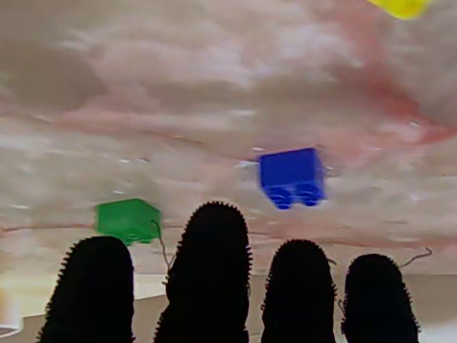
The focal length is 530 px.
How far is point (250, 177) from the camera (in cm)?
31.4
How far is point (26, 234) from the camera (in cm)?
40.7
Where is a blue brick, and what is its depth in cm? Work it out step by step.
Location: (291, 176)
Endpoints: (258, 183), (324, 175)
Size in pixels = √((324 - 258)² + (183 - 175)²) = 66 px
Physical size ≈ 3.6 cm
Distance from the camera = focal length · physical size / size in pixels = 530 · 3.6 / 66 = 28.9 cm
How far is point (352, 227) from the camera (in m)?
0.421
